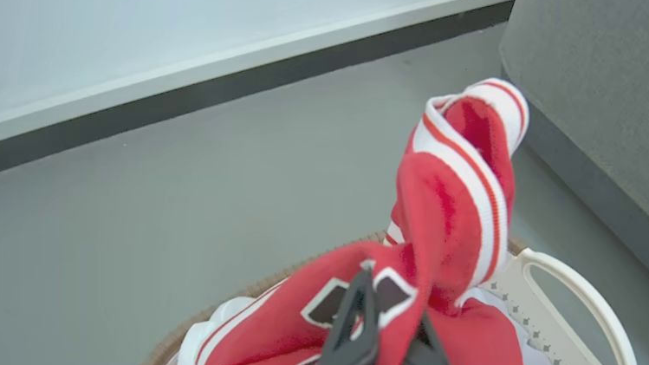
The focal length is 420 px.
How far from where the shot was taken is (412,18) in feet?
2.17

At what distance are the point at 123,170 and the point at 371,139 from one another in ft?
1.04

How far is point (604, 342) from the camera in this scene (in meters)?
0.40

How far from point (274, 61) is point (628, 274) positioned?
1.726 feet

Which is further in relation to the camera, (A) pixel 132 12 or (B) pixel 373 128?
(B) pixel 373 128

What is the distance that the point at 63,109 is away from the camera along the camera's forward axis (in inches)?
21.02

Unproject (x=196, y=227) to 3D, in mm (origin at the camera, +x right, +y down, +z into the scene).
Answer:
(-145, 53, 499)

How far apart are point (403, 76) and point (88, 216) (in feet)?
1.54

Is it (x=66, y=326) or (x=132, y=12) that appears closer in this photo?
(x=66, y=326)

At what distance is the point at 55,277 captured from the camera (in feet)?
1.52

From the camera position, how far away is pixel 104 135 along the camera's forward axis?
1.921 ft

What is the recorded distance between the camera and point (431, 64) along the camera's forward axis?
688 mm

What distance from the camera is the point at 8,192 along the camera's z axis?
21.12 inches

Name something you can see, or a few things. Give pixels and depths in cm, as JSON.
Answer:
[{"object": "dark baseboard", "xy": [163, 102], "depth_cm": 58.9}]

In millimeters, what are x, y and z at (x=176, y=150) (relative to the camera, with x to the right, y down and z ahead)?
(-187, -39, 576)

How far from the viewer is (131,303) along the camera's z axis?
44.0 centimetres

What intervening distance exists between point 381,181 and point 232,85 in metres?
0.25

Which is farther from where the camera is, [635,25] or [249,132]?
[249,132]
